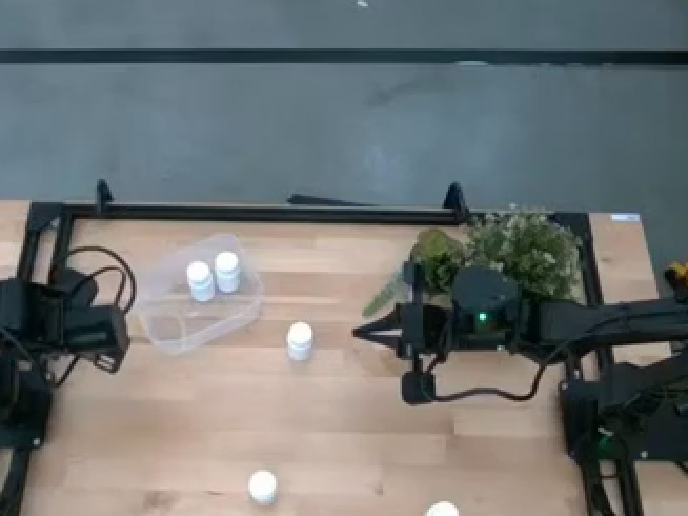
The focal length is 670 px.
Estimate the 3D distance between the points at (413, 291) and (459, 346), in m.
0.10
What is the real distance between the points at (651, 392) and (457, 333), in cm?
27.0
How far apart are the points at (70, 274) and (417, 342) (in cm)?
46.0
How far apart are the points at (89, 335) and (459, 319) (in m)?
0.46
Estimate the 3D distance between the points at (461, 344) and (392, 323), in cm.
9.4
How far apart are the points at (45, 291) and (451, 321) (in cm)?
50.0
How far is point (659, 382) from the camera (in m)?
0.85
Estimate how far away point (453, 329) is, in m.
0.85
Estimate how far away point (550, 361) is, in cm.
81.4
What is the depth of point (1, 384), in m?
0.92
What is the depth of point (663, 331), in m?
0.73
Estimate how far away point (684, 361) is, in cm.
82.5
